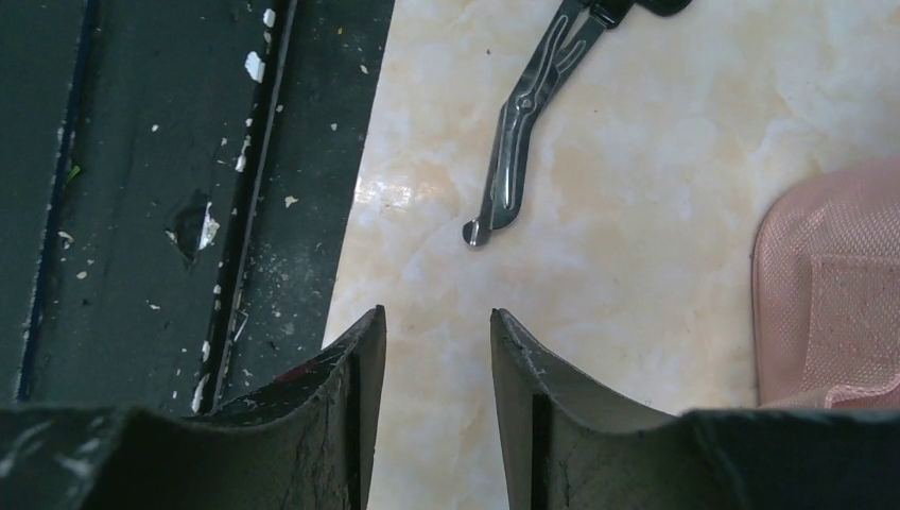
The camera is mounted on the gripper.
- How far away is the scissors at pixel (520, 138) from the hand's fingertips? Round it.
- 8 centimetres
